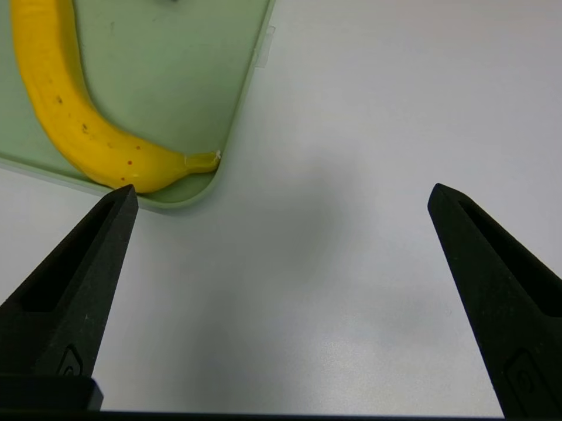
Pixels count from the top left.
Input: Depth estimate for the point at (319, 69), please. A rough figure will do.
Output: 25 cm
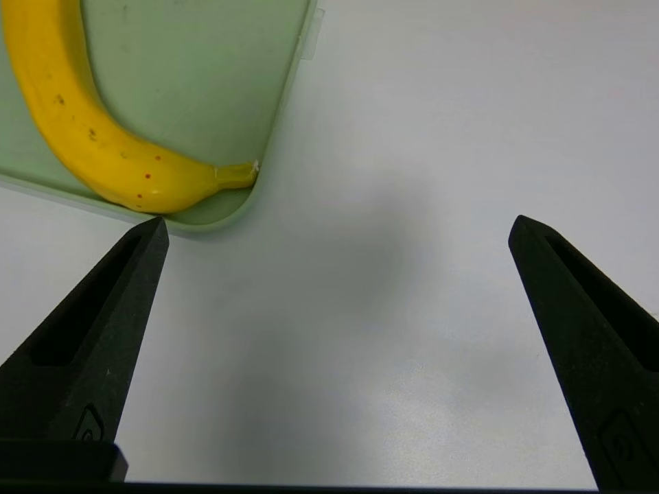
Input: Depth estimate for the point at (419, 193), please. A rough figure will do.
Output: 23 cm
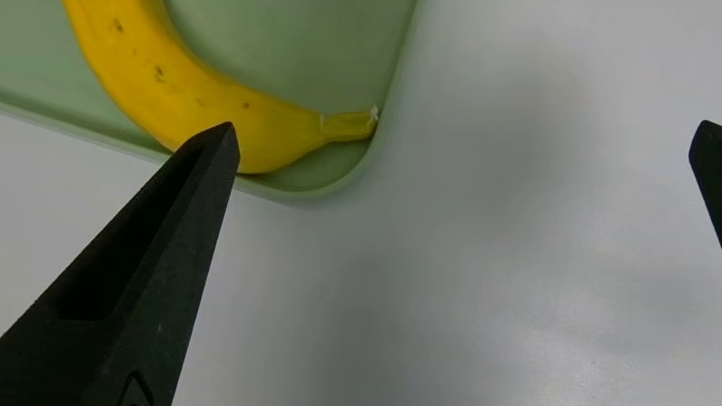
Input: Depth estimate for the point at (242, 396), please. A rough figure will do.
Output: 24 cm
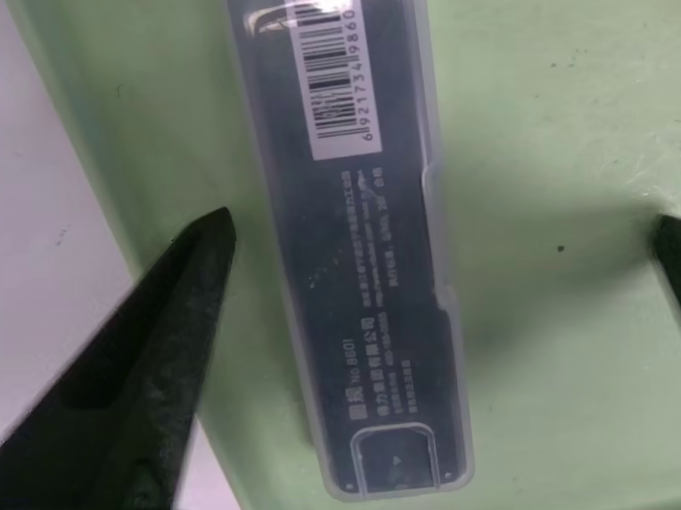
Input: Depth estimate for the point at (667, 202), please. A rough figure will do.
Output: 12 cm
